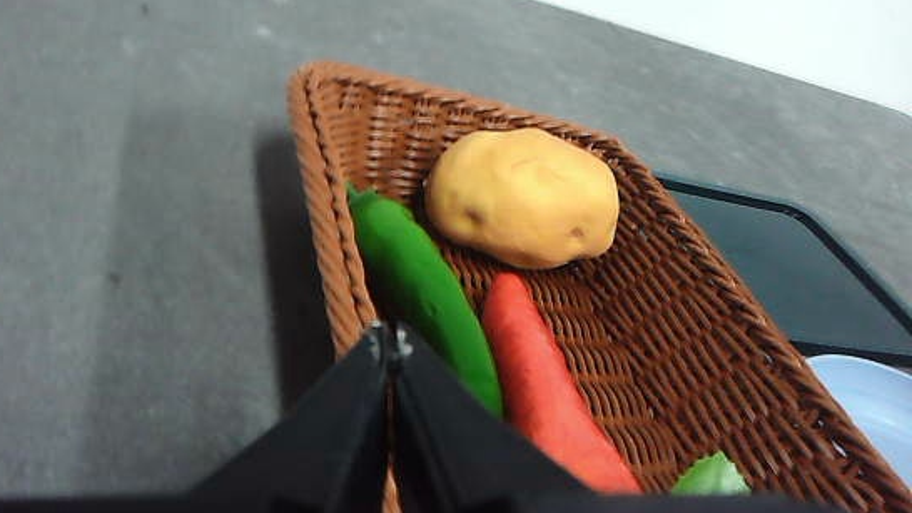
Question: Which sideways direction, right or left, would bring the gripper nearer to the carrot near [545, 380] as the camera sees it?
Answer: right

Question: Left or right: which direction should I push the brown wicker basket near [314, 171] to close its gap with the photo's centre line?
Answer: right

